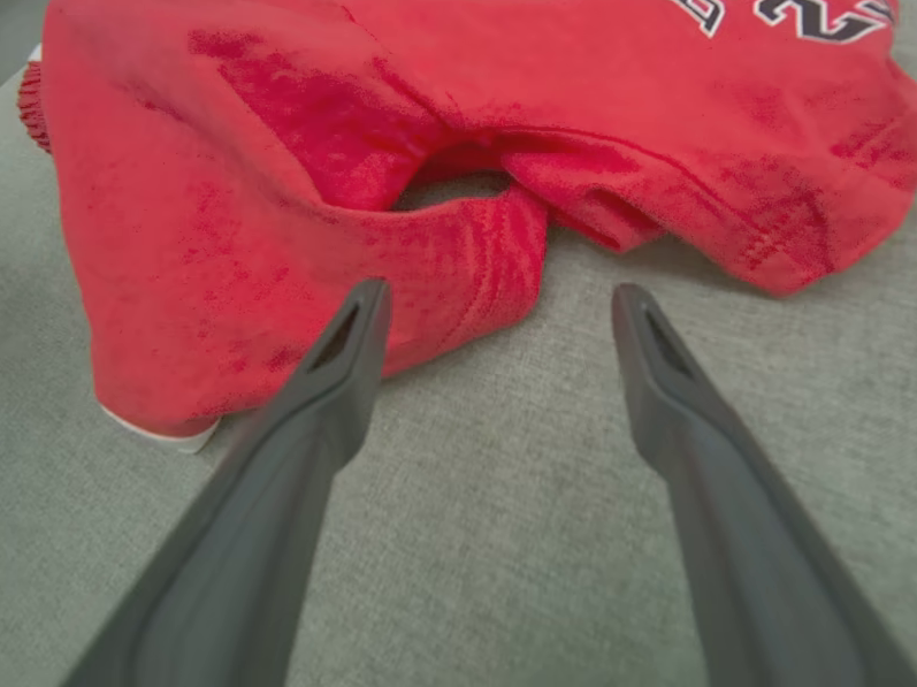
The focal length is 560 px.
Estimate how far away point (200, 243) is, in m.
0.14
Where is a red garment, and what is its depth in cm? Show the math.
Pixel: (686, 98)
Edge pixels: (61, 199), (895, 3)
Span in the image = √((895 - 61)² + (199 - 3)²) = 857 px
Real span ≈ 22.7 cm
Distance from the camera = focal length · real span / span in the image = 560 · 22.7 / 857 = 14.8 cm
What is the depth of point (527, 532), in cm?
12.5
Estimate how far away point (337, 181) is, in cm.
14.7
